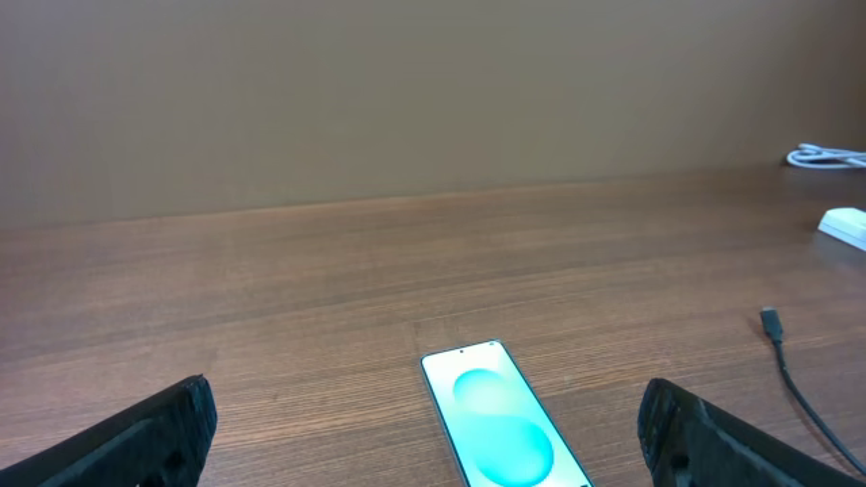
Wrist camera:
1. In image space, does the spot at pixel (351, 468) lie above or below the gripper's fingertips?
below
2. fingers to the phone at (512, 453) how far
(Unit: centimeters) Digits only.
20.4
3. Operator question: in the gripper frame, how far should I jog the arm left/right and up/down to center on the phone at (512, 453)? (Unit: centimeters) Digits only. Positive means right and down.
4.9, 16.2
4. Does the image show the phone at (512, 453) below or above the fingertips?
below
